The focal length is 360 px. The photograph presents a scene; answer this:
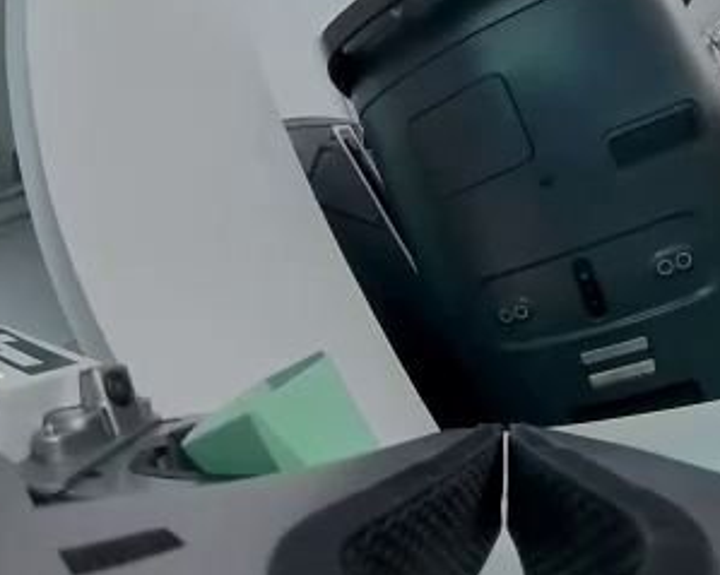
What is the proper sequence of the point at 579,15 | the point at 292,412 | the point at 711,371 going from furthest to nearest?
the point at 711,371
the point at 579,15
the point at 292,412

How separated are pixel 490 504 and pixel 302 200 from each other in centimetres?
35.1

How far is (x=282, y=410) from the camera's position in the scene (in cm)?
12.7

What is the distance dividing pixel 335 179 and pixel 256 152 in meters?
0.458

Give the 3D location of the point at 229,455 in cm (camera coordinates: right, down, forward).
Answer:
(-4.6, 5.6, 12.6)

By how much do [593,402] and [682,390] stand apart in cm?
13.5

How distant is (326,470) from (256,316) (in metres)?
0.263

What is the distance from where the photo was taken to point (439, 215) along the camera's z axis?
1.646 ft

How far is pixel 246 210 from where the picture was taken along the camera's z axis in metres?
0.351

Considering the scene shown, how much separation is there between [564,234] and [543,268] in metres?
0.057

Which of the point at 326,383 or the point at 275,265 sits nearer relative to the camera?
the point at 326,383

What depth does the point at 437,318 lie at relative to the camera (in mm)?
594

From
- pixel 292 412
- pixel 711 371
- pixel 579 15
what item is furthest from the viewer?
pixel 711 371

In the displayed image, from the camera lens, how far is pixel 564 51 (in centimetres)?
32.1

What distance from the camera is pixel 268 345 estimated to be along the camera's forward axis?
33.8 centimetres

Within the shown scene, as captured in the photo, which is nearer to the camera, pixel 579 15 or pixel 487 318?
pixel 579 15

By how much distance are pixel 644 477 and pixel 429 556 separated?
5.4cm

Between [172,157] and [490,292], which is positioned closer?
[172,157]

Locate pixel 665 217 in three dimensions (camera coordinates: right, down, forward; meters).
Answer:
(0.354, -0.078, 0.318)

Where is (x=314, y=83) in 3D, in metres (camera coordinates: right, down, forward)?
(-0.161, -0.567, 0.981)

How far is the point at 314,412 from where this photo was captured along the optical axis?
0.136 m

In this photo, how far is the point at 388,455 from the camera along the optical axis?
9.6 cm

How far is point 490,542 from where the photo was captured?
0.099 meters
